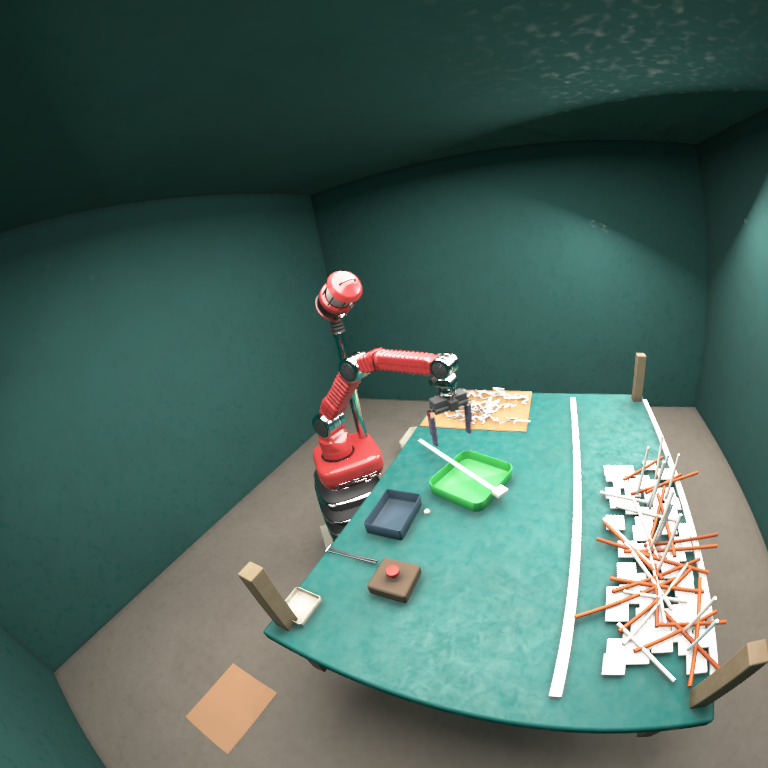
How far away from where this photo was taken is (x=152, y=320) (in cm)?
204.2

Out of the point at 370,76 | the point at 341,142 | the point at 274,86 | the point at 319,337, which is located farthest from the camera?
the point at 319,337

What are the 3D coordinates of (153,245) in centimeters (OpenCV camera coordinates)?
(-167.7, -100.7, 197.4)

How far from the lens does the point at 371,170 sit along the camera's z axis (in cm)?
293.5

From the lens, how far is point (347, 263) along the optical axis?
145.49 inches

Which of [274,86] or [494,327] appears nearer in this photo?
[274,86]

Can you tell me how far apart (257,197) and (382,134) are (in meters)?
1.50

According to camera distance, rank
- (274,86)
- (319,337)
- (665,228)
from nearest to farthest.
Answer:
(274,86), (665,228), (319,337)

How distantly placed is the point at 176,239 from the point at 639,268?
153.90 inches

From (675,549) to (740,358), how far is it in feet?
6.95

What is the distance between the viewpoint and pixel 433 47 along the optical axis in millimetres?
890

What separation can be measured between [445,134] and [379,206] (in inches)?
50.32

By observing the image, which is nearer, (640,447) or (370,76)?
(370,76)

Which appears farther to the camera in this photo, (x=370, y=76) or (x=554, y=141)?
(x=554, y=141)

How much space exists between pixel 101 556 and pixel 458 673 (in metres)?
2.33

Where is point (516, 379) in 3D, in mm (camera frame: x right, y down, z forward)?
(1379, -47, 3405)

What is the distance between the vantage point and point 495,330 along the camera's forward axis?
3.30 meters

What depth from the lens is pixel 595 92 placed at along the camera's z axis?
1.18m

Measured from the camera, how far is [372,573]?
1.09 m

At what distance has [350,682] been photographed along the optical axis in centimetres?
122.6

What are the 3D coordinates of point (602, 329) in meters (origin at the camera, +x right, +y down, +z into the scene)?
(2.076, -0.518, 2.792)

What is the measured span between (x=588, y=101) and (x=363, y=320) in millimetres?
3146

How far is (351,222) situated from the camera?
3459 millimetres
